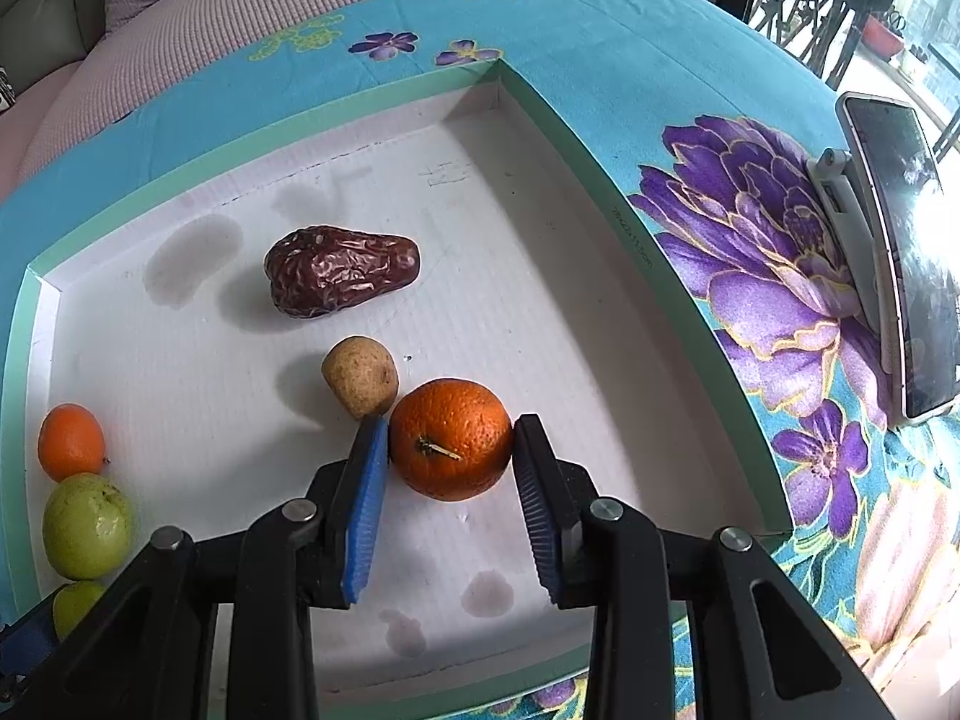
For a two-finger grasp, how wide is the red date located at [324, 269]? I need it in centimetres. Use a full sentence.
The red date located at [324, 269] is roughly 2.9 centimetres across.

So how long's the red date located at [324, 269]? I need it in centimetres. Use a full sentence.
The longest measurement of the red date located at [324, 269] is around 5.4 centimetres.

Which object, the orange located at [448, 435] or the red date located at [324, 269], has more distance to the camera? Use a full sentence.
Depth comparison of the orange located at [448, 435] and the red date located at [324, 269]: the farther is the red date.

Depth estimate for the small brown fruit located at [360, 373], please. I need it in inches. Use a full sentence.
Looking through the camera, the small brown fruit located at [360, 373] is about 5.3 inches away.

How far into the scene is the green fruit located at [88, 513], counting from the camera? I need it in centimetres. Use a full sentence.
In camera coordinates, the green fruit located at [88, 513] has a depth of 10.7 centimetres.

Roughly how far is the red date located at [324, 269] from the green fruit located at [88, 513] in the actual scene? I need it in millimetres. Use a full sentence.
The red date located at [324, 269] and the green fruit located at [88, 513] are 128 millimetres apart.

